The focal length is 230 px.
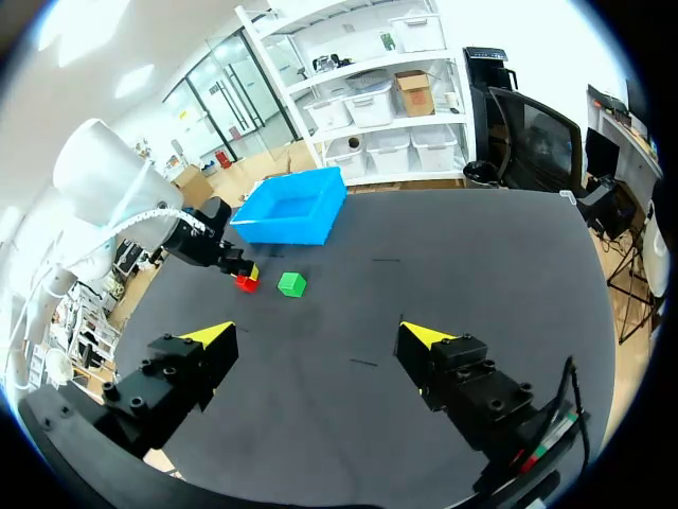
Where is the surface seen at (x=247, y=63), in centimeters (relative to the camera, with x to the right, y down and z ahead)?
(-126.5, -293.0, 246.7)

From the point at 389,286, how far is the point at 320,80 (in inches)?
54.20

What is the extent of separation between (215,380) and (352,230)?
36.3 cm

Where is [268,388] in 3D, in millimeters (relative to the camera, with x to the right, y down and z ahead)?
(-83, 198, 264)

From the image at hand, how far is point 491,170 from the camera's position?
108.1 centimetres

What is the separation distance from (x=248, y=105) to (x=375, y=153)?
113.11 inches

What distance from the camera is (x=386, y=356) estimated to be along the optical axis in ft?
0.800

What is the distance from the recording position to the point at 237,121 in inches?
130.29

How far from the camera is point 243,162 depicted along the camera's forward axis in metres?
3.662

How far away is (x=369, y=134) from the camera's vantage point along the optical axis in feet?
4.709

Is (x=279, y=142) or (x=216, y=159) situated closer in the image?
(x=279, y=142)

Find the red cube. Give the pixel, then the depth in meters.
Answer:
(246,283), 0.392 meters

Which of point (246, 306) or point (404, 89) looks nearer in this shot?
point (246, 306)

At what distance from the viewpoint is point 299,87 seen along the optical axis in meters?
1.189

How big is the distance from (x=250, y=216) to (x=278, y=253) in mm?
142

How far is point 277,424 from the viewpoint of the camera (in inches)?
8.76

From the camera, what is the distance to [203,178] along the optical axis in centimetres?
308.8

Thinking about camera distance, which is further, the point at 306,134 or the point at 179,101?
the point at 179,101
